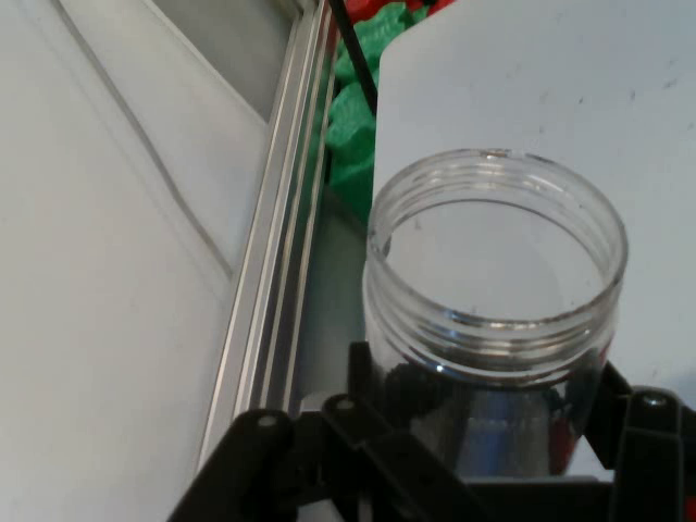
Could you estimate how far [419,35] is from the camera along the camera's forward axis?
2.351ft

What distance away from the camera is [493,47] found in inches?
24.32

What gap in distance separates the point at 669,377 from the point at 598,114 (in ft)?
0.718

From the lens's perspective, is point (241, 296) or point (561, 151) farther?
point (241, 296)

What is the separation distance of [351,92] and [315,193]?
15.8cm

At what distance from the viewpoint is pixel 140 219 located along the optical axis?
62.4 centimetres

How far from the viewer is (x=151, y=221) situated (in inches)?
24.99

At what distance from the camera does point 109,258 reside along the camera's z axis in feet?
1.900

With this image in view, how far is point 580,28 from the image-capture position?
1.825 feet

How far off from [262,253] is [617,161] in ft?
1.142

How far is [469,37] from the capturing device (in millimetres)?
652

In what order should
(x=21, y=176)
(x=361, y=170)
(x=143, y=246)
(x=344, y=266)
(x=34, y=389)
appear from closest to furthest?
1. (x=34, y=389)
2. (x=21, y=176)
3. (x=143, y=246)
4. (x=361, y=170)
5. (x=344, y=266)

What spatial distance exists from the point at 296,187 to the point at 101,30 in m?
0.251

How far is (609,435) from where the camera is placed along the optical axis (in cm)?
15.7

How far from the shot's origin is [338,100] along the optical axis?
0.849 metres

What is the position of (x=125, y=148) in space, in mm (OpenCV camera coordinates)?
(-215, -110, 640)

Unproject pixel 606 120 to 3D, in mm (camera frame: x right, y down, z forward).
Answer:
(186, -102, 477)

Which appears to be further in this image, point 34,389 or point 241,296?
point 241,296

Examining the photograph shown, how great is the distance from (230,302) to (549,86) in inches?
13.76

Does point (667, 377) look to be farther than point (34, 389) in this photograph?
No

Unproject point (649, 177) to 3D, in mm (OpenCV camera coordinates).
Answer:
(193, -54, 425)

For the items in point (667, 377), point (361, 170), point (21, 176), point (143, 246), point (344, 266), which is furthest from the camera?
point (344, 266)

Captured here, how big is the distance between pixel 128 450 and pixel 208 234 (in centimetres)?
24.4
